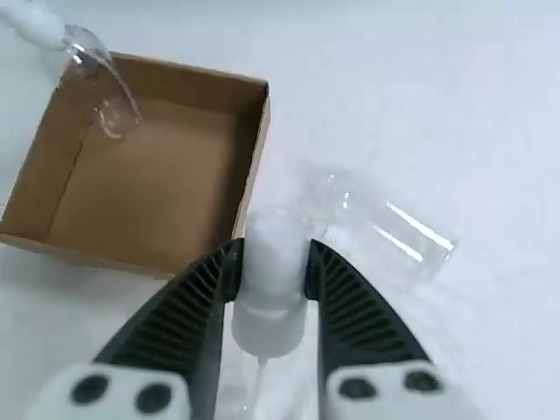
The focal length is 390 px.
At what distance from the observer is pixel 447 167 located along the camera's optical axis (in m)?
0.34

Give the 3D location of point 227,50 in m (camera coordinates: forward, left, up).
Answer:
(0.383, 0.060, 0.155)

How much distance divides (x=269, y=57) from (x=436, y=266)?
0.24m

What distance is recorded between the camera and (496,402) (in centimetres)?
27.7

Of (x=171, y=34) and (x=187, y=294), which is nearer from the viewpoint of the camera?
(x=187, y=294)

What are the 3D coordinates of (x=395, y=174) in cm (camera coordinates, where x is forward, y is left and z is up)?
(33.8, -9.1, 3.1)

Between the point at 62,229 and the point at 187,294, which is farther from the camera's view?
the point at 62,229

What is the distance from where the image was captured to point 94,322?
0.994ft

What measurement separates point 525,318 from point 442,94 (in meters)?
0.20

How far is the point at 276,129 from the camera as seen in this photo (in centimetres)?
35.4

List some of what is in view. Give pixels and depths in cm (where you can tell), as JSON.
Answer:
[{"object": "table", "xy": [437, 87], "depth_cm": 36.4}, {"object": "faint clear bottle", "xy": [388, 232]}]

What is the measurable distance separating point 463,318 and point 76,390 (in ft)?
0.93

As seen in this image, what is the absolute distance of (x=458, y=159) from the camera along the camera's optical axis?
1.118ft

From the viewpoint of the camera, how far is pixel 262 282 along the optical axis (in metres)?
0.13

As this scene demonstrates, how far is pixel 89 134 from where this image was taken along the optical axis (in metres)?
0.35

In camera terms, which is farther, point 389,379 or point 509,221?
point 509,221

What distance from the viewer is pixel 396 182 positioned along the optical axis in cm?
33.5

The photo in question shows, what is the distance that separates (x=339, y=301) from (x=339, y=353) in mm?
20
